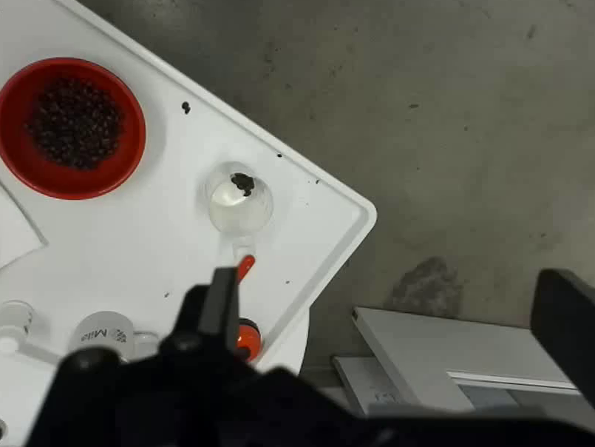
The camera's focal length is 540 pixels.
Given the white tray at (x=133, y=255) and the spot at (x=568, y=5), the farther one from the lens is the spot at (x=568, y=5).
Along the camera's viewing axis, the spot at (x=57, y=225) is 68.6 centimetres out.
The spot at (x=536, y=71) has a depth from the camera of 165.5 centimetres.
Of the spot at (x=58, y=152) and the spot at (x=580, y=84), the one farther from the camera is the spot at (x=580, y=84).
The spot at (x=250, y=262) is at a depth of 77.3 centimetres.
The depth of the spot at (x=284, y=305) is 83.2 centimetres.
A string stretched from the spot at (x=568, y=5) to the white tray at (x=133, y=255) would measure 148.9 centimetres.
